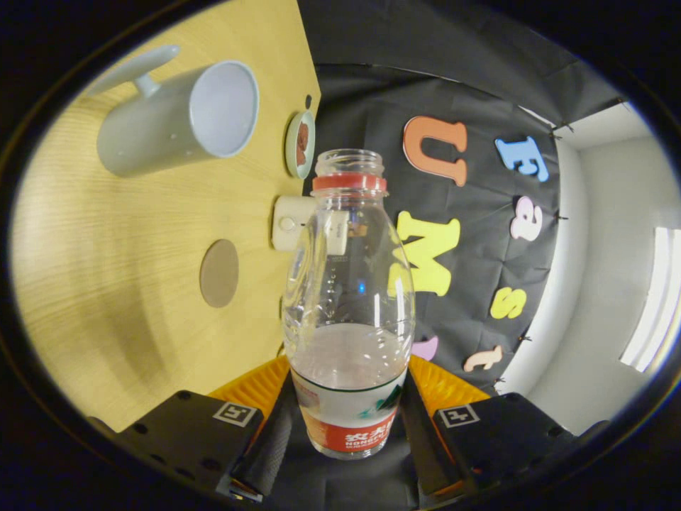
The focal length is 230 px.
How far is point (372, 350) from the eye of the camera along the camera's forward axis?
0.288 ft

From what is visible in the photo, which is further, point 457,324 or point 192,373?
point 457,324

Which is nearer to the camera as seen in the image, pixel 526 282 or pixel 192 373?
pixel 192 373

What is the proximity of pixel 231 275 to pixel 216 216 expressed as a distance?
0.113 metres

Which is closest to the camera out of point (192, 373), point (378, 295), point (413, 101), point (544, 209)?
point (378, 295)

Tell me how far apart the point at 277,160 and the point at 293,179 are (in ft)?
0.470

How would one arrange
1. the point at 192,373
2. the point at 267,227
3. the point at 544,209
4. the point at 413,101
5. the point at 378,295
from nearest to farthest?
1. the point at 378,295
2. the point at 192,373
3. the point at 267,227
4. the point at 413,101
5. the point at 544,209

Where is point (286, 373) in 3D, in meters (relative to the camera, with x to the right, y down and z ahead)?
(-0.030, 0.074, 0.110)

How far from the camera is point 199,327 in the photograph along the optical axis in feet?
0.831

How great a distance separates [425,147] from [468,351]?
1153 millimetres

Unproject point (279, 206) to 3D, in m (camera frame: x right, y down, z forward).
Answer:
(-0.124, -0.113, 0.450)

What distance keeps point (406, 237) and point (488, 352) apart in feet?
3.138

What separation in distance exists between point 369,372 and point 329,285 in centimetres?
4.7

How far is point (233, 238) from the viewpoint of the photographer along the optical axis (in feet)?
1.126

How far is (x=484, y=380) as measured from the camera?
1.093 m

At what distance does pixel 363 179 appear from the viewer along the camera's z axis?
0.304 feet

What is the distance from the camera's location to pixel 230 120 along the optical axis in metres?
0.101

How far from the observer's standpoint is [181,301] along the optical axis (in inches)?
8.63

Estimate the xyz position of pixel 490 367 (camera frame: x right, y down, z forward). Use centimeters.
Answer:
(93.7, 80.1, 106.7)

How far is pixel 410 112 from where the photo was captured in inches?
28.55

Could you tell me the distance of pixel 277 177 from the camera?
1.620ft

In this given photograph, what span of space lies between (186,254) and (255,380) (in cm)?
20.0

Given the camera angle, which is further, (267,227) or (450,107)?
(450,107)
